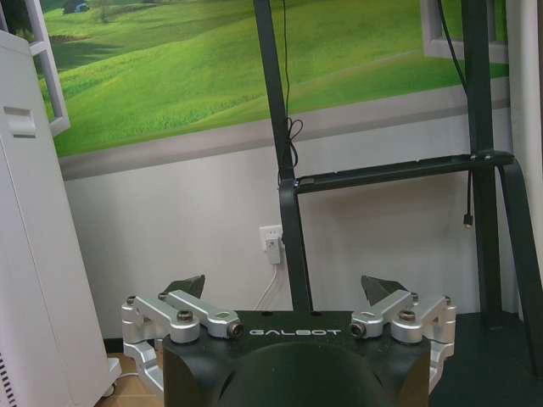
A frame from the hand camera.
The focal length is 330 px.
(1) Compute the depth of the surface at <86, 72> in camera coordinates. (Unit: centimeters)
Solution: Approximately 111.0 cm.
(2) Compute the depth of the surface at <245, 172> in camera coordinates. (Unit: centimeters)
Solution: Approximately 109.0 cm.
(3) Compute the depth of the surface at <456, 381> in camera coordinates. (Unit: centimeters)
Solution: Approximately 77.3 cm.
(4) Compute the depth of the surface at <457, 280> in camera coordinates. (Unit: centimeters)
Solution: Approximately 104.7 cm.
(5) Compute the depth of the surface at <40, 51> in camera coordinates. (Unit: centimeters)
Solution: Approximately 111.8 cm.
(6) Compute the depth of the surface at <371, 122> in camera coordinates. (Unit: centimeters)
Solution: Approximately 100.2 cm.
